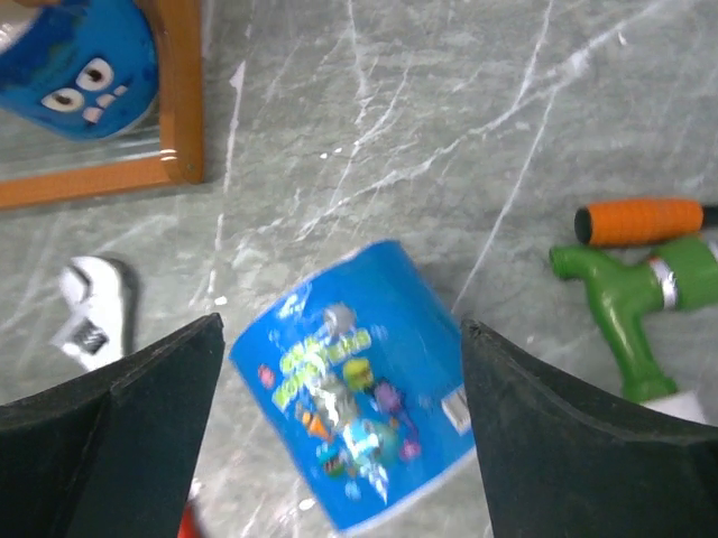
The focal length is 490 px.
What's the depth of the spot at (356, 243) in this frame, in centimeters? 32.3 cm
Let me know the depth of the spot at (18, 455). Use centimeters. 6.2 cm
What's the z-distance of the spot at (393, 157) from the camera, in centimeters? 32.7 cm
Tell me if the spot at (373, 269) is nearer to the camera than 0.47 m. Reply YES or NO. YES
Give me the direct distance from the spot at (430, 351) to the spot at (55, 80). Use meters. 0.257 m
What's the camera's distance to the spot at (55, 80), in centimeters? 27.3 cm
